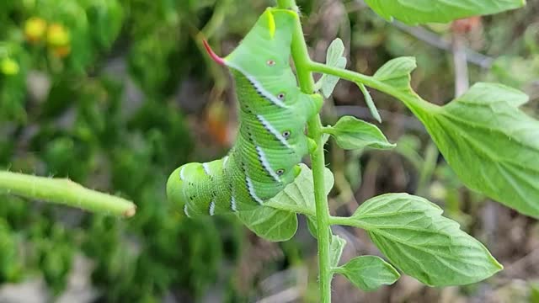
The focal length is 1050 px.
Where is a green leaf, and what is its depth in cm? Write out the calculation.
Pixel: (424, 241)
Edge pixels: (360, 207), (489, 276)
Apparent size = √((489 - 360)² + (276 - 207)²) = 146 px
True size ≈ 3.7 cm
Distance = focal length · true size / apparent size = 1050 · 3.7 / 146 = 26.6 cm
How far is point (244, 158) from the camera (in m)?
0.303
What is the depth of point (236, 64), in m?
0.269
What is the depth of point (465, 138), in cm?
23.3
